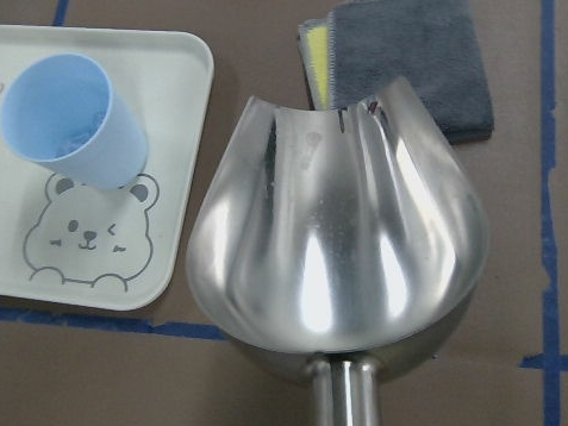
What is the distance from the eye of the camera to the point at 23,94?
0.371m

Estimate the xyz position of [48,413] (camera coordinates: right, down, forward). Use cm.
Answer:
(-16.2, 13.8, 38.2)

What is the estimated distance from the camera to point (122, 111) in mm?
375

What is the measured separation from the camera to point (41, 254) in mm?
416

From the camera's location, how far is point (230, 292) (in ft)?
0.567

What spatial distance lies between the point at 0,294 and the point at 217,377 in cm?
17.2

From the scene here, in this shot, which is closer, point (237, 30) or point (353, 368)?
point (353, 368)

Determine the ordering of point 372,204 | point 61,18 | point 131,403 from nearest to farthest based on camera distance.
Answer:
point 372,204 < point 131,403 < point 61,18

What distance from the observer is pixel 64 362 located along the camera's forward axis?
390mm

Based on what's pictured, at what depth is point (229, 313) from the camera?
6.62 inches

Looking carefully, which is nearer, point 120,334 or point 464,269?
point 464,269

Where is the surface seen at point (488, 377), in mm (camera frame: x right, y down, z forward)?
(130, 105, 345)

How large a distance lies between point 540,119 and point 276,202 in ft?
0.900

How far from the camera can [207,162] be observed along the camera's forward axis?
417 millimetres

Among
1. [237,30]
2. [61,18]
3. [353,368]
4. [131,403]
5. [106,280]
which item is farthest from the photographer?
[61,18]

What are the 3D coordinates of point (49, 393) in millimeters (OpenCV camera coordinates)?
(-163, 125, 386)

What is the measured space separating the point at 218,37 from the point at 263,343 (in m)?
0.342

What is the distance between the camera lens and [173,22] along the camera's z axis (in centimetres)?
45.9

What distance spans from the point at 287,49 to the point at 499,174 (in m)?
0.187

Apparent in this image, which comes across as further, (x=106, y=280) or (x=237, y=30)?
(x=237, y=30)

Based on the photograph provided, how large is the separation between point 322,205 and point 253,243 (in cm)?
3.0

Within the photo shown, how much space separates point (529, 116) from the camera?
38.9cm

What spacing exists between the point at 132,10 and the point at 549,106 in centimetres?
34.0
